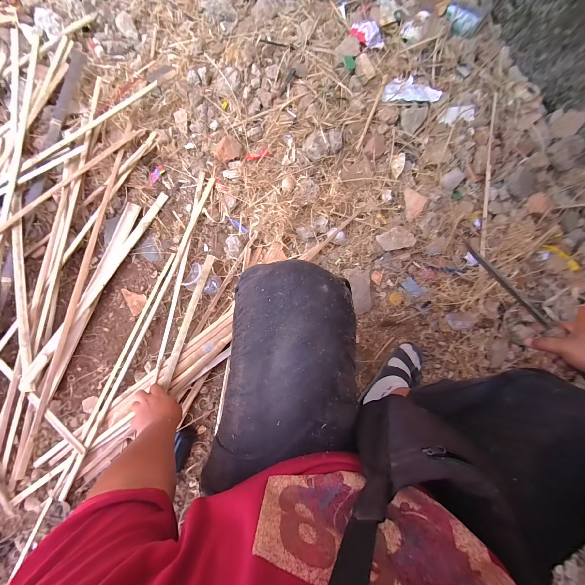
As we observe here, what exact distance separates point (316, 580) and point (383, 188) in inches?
32.69

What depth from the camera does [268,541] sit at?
0.185 m

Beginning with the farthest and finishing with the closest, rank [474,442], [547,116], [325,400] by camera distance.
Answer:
[547,116], [474,442], [325,400]

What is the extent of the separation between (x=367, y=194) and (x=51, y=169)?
2.809 feet

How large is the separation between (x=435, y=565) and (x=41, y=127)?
1.142 m

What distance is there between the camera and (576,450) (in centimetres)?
31.8

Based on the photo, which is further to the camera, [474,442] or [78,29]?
[78,29]

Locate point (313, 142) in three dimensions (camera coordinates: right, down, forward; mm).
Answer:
(62, -437, 735)

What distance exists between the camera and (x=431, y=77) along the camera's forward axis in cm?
82.5

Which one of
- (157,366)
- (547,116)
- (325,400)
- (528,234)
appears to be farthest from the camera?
(547,116)

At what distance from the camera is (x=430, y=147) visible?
30.96 inches

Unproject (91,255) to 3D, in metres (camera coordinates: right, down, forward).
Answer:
(-0.520, -0.096, 0.653)

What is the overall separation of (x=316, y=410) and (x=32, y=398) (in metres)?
0.747

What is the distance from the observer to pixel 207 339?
68.1 cm

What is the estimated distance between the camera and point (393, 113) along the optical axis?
2.528 feet

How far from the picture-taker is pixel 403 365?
72.0 centimetres

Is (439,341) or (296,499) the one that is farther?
(439,341)

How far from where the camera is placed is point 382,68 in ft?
2.626

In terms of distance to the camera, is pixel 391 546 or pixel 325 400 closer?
pixel 391 546

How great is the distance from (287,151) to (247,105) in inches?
7.13

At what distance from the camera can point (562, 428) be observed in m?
0.333

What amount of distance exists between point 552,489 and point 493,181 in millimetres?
831

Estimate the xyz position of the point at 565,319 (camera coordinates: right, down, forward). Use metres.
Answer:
(0.803, 0.080, 0.743)
